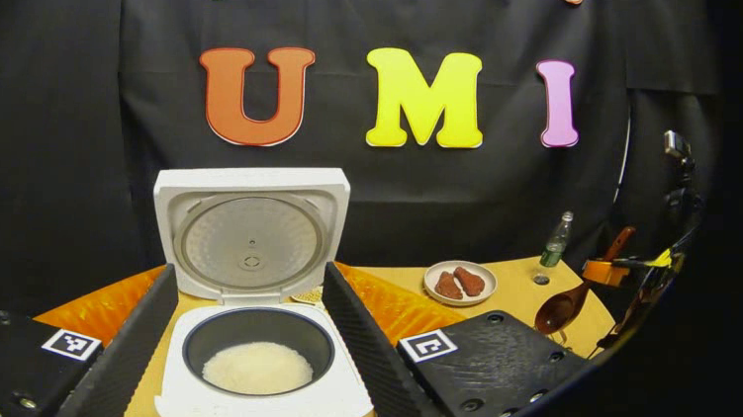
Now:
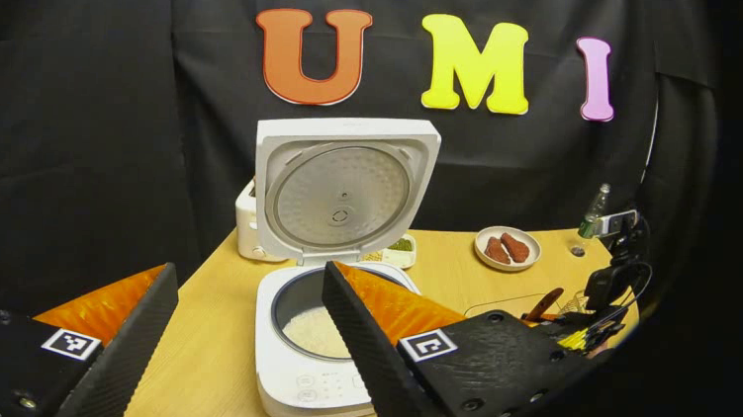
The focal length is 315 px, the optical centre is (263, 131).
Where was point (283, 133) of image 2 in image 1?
[179, 184]
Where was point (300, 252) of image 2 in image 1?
[218, 293]
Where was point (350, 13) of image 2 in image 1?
[292, 51]
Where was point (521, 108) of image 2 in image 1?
[475, 141]
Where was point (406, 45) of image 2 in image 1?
[350, 82]
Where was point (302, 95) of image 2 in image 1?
[243, 136]
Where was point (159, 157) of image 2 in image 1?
[105, 193]
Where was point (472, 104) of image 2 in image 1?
[421, 140]
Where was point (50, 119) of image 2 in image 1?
[0, 153]
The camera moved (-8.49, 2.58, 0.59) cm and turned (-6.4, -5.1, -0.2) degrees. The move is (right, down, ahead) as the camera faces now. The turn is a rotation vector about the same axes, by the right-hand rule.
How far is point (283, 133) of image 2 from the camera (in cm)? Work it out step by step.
Match in image 1: (179, 184)
Lens distortion: too large to triangulate
Depth ~ 34.4 cm
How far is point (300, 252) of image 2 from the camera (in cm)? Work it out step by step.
Match in image 1: (218, 293)
Lens distortion: too large to triangulate
Depth ~ 43.9 cm
